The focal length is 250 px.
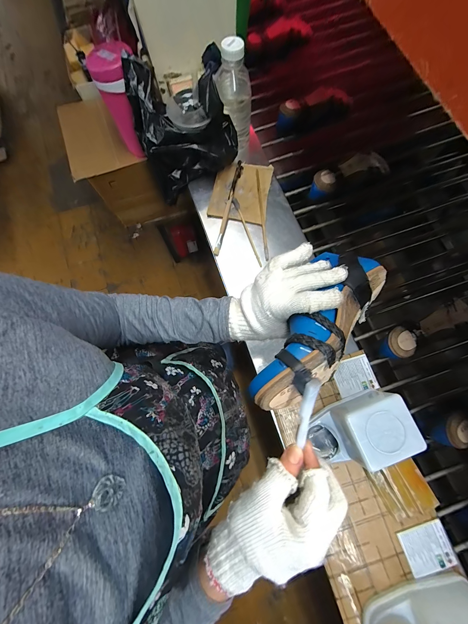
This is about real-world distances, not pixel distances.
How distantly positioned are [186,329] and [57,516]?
229 mm

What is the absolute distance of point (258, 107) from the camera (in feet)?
2.647

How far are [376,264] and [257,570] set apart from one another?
0.343 metres

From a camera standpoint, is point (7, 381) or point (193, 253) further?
point (193, 253)

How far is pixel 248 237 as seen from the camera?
0.658 m

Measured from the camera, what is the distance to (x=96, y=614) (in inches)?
5.84

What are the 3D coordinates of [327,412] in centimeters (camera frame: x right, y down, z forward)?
(18.9, 20.3, 49.9)

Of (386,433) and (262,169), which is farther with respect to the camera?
(262,169)

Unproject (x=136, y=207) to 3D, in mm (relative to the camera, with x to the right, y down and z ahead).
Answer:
(-406, -435, 1035)

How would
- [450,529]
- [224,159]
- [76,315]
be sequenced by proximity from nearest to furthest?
[76,315] < [224,159] < [450,529]

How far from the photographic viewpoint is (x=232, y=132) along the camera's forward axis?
648 mm

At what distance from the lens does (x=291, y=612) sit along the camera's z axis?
1126 millimetres

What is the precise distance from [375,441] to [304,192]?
2.115 feet

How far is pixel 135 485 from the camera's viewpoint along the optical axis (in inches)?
7.89

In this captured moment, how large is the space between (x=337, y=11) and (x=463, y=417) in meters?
1.416

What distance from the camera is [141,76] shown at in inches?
20.38

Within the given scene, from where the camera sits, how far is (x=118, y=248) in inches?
62.33

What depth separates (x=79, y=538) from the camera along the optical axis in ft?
0.501

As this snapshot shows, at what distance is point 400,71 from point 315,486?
1.270 meters

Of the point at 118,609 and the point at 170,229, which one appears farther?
the point at 170,229

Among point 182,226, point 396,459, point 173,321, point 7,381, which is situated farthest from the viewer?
point 182,226

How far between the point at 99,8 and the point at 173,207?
28.70 inches

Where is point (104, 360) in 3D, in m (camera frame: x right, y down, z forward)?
(-0.120, 0.045, 0.229)
